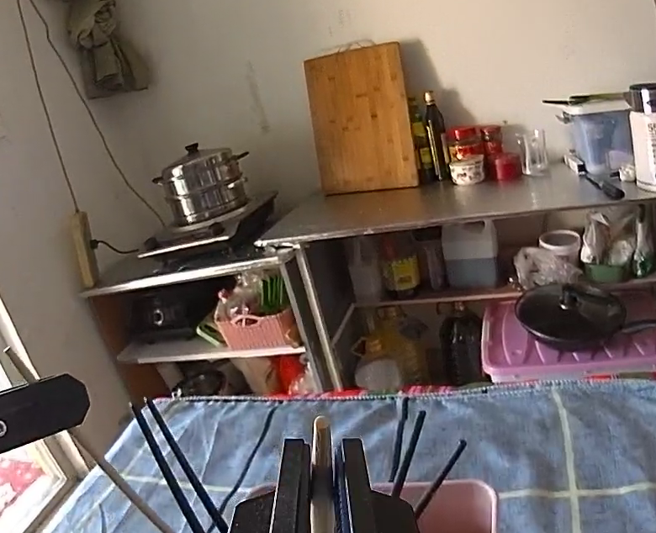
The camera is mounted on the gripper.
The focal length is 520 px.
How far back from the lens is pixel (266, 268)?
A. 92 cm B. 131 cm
B
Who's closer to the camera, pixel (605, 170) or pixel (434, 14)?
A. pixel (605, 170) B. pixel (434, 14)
A
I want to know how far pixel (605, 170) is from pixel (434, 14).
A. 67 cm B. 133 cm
A
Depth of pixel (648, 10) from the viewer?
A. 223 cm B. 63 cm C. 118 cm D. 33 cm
C
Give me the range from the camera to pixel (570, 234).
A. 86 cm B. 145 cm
B
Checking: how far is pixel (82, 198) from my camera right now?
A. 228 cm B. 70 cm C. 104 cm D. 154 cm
D
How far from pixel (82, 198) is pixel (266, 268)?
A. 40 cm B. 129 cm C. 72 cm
C
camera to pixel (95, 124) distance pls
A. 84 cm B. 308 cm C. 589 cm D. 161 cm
D
